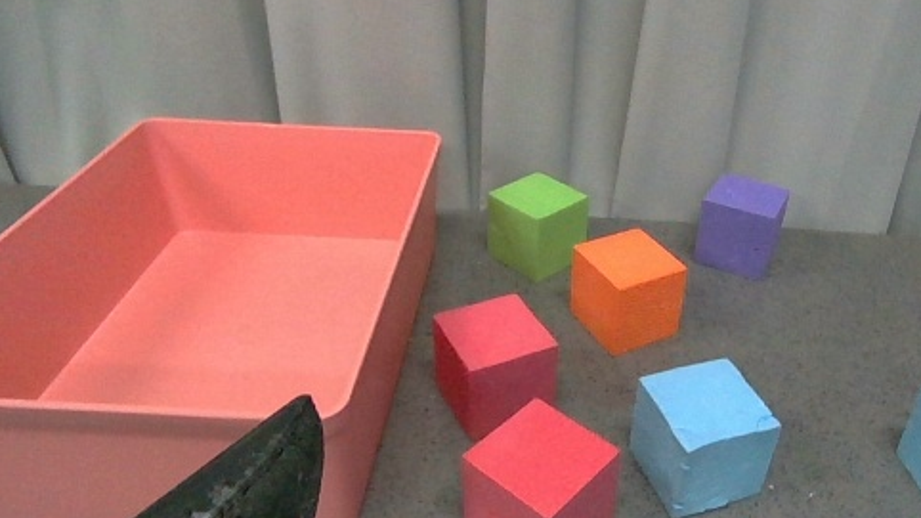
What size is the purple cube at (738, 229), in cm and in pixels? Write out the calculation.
Real span: about 8.3 cm
Edge pixels: (727, 270), (752, 178)
Span in pixels = sqrt((752 - 727)^2 + (270 - 178)^2) = 95 px
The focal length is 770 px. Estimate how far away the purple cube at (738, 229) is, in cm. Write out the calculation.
Depth = focal length * real span / span in pixels = 770 * 8.3 / 95 = 67.3 cm
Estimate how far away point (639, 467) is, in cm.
46.8
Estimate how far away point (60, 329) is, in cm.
50.5
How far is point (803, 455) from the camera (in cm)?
48.4
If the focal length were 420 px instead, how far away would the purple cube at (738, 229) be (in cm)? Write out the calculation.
Depth = focal length * real span / span in pixels = 420 * 8.3 / 95 = 36.7 cm
